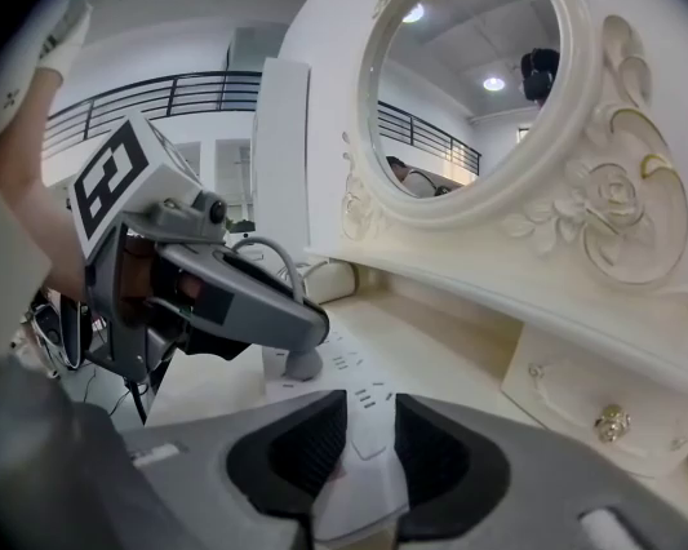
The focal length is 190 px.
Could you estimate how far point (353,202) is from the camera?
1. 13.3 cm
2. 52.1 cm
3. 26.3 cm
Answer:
2
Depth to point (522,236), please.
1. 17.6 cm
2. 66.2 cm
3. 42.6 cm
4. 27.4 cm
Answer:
1
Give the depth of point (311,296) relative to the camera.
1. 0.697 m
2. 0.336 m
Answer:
2
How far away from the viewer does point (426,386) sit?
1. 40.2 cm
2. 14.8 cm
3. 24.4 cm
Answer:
2
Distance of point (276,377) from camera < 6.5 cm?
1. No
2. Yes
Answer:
1
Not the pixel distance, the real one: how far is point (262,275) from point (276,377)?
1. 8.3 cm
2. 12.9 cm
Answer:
1
